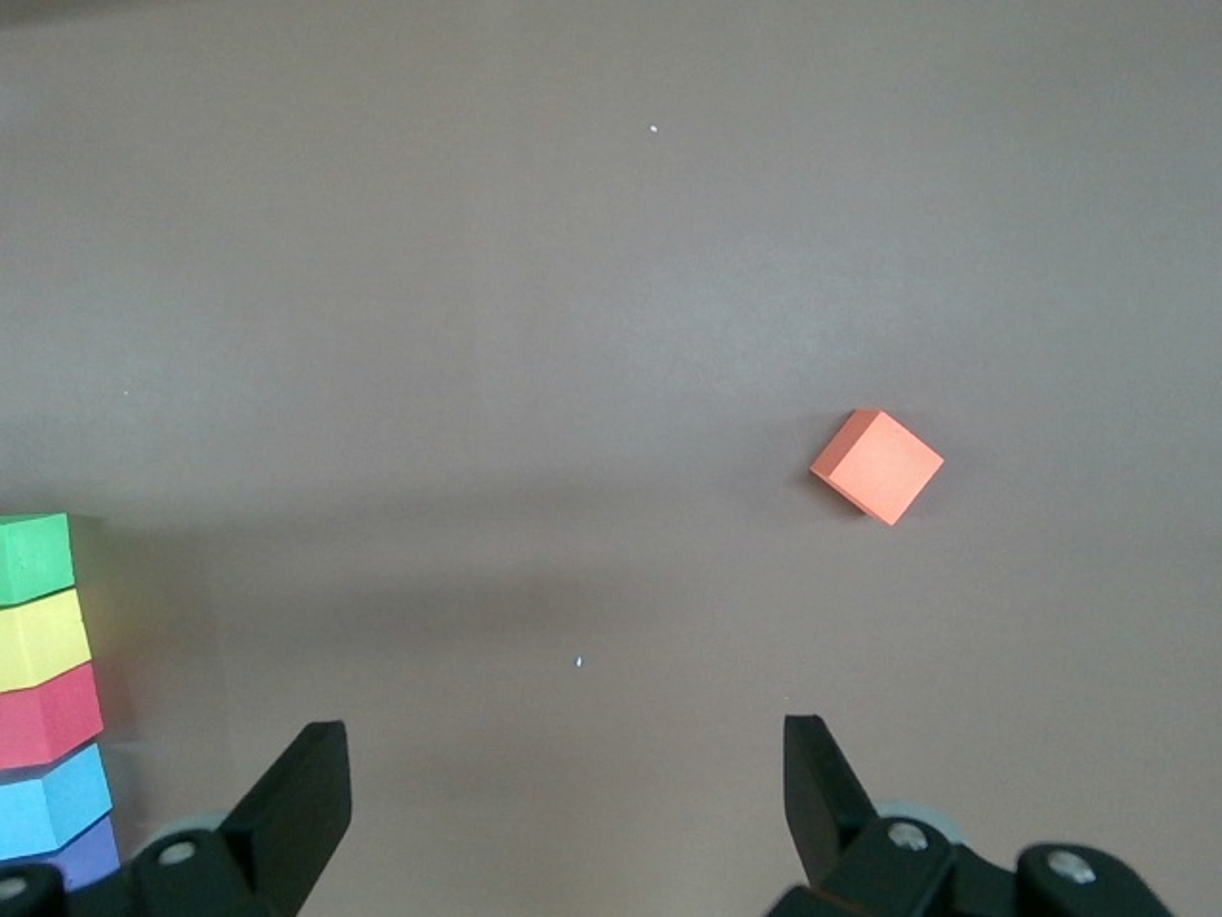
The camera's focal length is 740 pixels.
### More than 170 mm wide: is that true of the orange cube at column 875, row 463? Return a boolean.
False

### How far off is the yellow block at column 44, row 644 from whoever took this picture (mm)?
About 575 mm.

